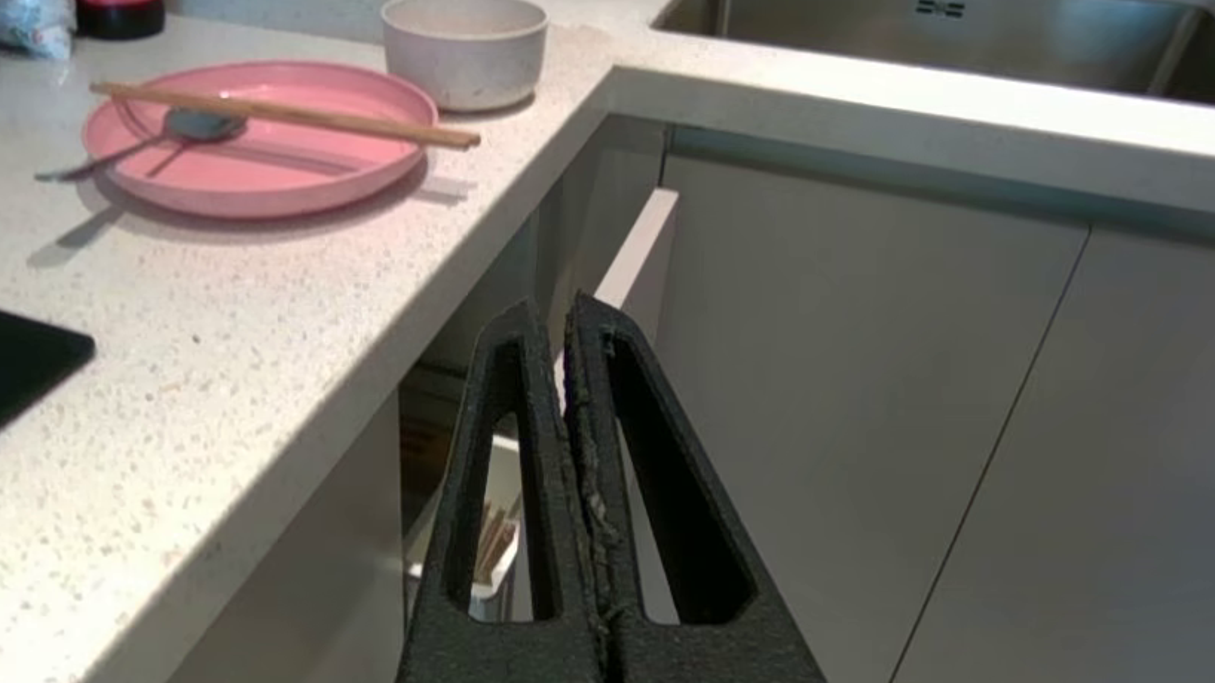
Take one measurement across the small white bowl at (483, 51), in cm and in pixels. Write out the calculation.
True size ≈ 10.5 cm
Endpoints: (385, 51), (544, 51)
Size in pixels = 544 − 385 = 159 px
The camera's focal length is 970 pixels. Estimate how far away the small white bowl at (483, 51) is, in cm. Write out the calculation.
Distance from the camera = focal length × true size / size in pixels = 970 × 10.5 / 159 = 64.1 cm
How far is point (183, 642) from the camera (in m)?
0.33
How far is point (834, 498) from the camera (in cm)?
90.9
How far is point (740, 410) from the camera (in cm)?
89.2
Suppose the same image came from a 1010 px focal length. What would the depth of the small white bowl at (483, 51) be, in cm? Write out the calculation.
Distance from the camera = focal length × true size / size in pixels = 1010 × 10.5 / 159 = 66.7 cm
